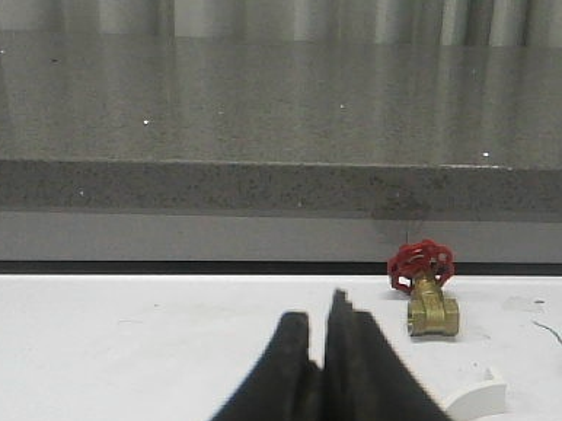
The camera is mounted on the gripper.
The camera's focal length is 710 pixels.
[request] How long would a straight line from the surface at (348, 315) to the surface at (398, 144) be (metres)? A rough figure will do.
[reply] They're about 0.51 metres apart.
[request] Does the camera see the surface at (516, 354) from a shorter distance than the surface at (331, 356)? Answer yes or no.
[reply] No.
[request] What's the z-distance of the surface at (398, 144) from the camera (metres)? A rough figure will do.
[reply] Approximately 0.61 metres.
